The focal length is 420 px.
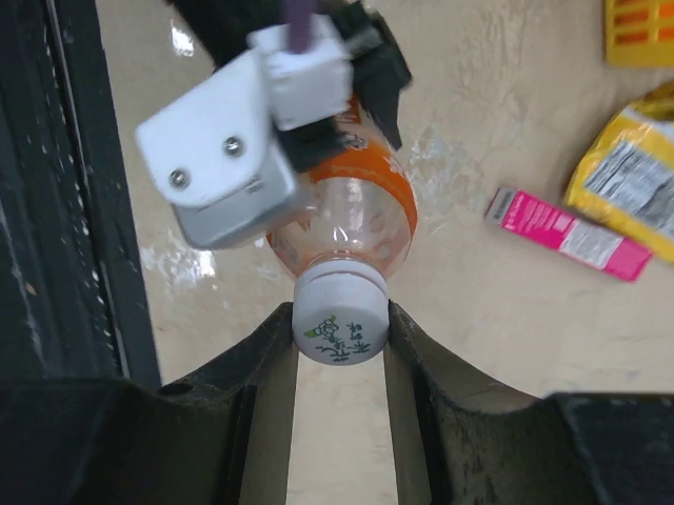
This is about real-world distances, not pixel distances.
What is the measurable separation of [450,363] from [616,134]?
1.194ft

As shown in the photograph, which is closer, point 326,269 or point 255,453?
point 255,453

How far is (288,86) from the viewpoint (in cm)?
9.2

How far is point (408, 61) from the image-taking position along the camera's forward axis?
0.35m

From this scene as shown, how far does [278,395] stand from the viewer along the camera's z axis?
10.1cm

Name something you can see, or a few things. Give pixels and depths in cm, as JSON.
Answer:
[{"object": "yellow snack packet", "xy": [632, 179], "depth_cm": 36.7}, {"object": "whitish cap", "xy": [340, 316], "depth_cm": 11.9}, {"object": "pink packet", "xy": [569, 235], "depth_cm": 37.7}, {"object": "orange-drink bottle", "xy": [364, 217], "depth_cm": 14.2}]

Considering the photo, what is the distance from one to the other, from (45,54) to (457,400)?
1.297ft

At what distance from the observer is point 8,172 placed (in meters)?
0.33

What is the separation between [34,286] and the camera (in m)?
0.36

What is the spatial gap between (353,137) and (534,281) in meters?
0.34

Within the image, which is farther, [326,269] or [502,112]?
[502,112]

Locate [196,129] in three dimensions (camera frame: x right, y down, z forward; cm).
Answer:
(-4.3, -3.7, 11.8)

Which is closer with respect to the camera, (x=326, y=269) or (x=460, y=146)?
(x=326, y=269)

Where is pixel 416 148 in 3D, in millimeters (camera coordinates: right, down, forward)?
(64, -98, 371)

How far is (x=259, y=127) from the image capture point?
0.11 m

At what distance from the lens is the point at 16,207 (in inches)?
13.40

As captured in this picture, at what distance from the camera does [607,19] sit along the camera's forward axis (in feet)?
1.13

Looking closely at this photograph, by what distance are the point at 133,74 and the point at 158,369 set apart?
0.886 feet
